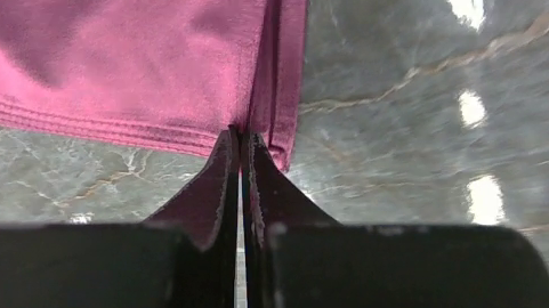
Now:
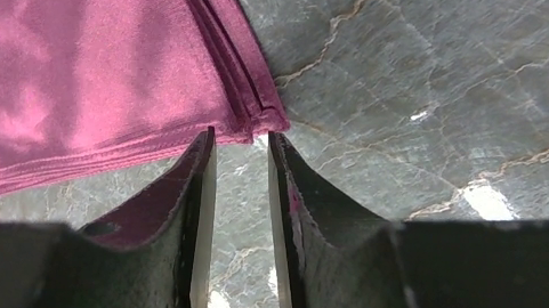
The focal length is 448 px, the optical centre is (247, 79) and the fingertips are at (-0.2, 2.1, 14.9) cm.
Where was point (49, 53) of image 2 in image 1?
out of view
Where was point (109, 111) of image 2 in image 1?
[104, 82]
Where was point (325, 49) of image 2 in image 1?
[390, 92]
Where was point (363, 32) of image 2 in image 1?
[433, 90]
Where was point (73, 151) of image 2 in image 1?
[30, 103]
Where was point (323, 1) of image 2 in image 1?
[412, 51]
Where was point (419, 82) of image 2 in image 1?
[457, 146]
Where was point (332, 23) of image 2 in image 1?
[410, 72]
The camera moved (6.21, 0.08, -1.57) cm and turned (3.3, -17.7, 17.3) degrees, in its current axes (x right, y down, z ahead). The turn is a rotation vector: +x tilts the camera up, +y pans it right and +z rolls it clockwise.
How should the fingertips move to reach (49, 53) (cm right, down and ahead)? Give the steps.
Same point in image 1: out of view, so can't triangulate
Estimated depth ≈ 18.4 cm
Right of the camera = (x - centre x) · depth / focal length = (49 - 247) · 18.4 / 448 = -8.1 cm
Down from the camera = (y - centre y) · depth / focal length = (53 - 79) · 18.4 / 448 = -1.1 cm
From the fingertips = (right, down, depth) - fingertips = (-8.1, -1.1, 18.4) - (-0.2, 2.1, 14.9) = (-7.9, -3.2, 3.5) cm
Would the fingertips close on that exact spot? no
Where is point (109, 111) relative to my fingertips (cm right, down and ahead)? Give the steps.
Same point in image 1: (104, 82)
Lens distortion: small
Corrected for the turn = (104, 82) rotated by (-3.3, 17.7, -17.3) degrees = (256, 127)
Disparity in x = 256 - 109 = 147 px
Pixels from centre = 256 - 247 = 9 px
Depth = (focal length · move right - pixels from centre · move ahead) / disparity = (448 · 6.21 - 9 · (-1.57)) / 147 = (2782.08 - (-14.13)) / 147 = 2796.21 / 147 = 19.0 cm
Right of the camera = (x - centre x) · depth / focal length = (109 - 247) · 19.0 / 448 = -5.9 cm
Down from the camera = (y - centre y) · depth / focal length = (111 - 79) · 19.0 / 448 = 1.4 cm
From the fingertips = (right, down, depth) - fingertips = (-5.9, 1.4, 19.0) - (-0.2, 2.1, 14.9) = (-5.7, -0.7, 4.1) cm
Would the fingertips close on that exact spot? no
